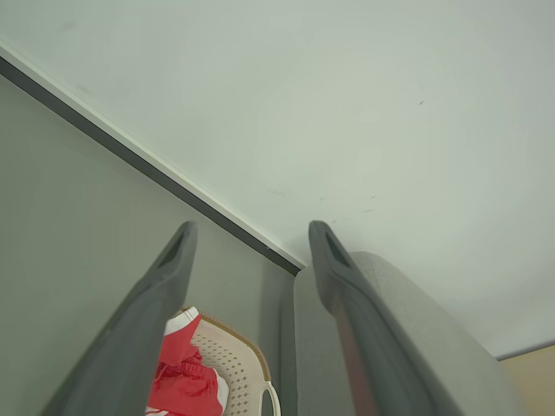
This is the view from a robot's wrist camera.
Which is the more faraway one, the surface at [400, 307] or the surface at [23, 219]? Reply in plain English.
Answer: I think the surface at [400, 307].
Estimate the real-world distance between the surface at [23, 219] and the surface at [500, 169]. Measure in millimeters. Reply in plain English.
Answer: Roughly 1044 millimeters in a straight line.
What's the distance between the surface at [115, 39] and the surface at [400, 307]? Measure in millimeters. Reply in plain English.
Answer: Best guess: 792 millimeters.
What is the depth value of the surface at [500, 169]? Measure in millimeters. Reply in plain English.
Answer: It's about 725 millimeters away.
